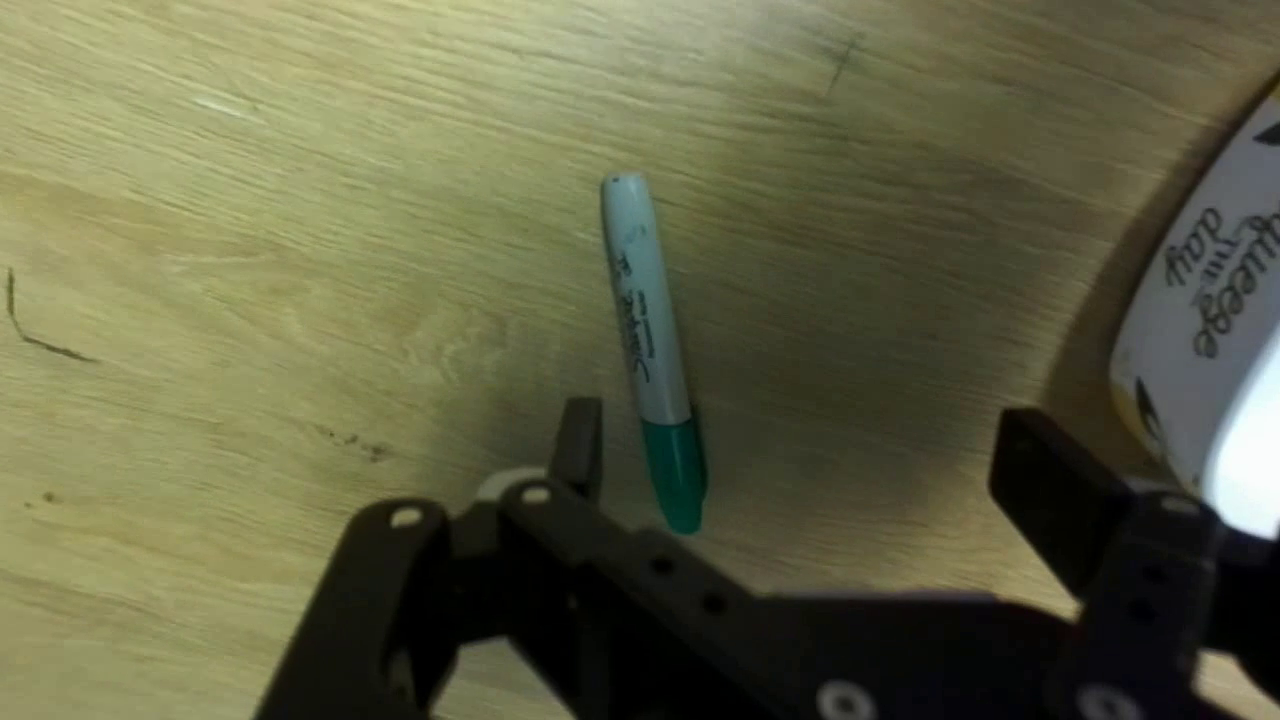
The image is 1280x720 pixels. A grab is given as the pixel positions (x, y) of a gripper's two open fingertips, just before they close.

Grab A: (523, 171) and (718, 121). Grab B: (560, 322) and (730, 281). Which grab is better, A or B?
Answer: B

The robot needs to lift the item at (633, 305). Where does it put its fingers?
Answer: [[600, 375], [713, 355]]

